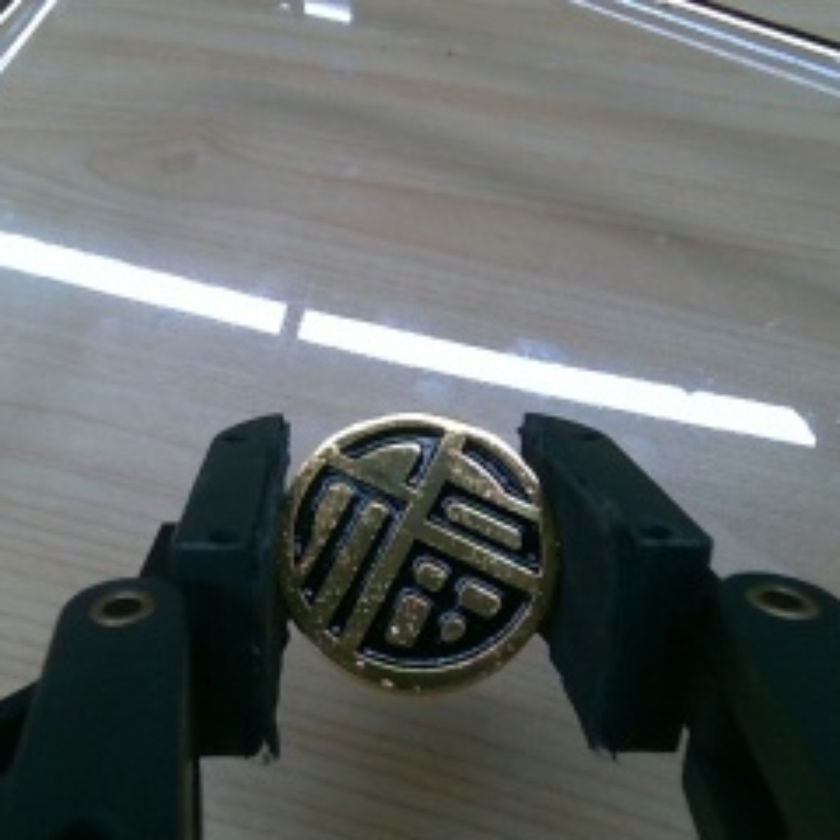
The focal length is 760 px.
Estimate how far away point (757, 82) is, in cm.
19.4
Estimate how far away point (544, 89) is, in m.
0.20
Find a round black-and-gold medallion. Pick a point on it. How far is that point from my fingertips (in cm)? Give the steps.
Where the fingertips would meet: pixel (398, 464), depth ≈ 11.2 cm
Round black-and-gold medallion: pixel (418, 540), depth ≈ 8.7 cm
Ahead = object depth - fingertip depth = 8.7 - 11.2 = -2.5 cm
Right of the fingertips ≈ 0.0 cm
Down from the fingertips ≈ 0.7 cm
Total distance = sqrt(ahead^2 + right^2 + down^2) = sqrt((-2.5)^2 + 0.0^2 + 0.7^2) = 2.6 cm
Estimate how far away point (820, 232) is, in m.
0.17
